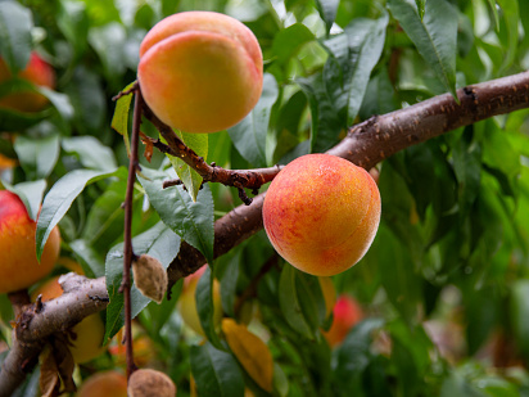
Tell me the distance from the camera to the green leaf located at 114,267.

47.1 cm

Let me check the distance from the green leaf located at 114,267 to the thin twig located at 129,234.

9.9 cm

What's the depth to the thin twig located at 129,234?

38.0 cm

Under 34 cm from the camera, point 430,108? (Y/N)

N

between point 168,77 and point 90,329 which is further from camera

point 90,329

How far does point 511,97 lie from the point of view of this shot?

53.4 cm

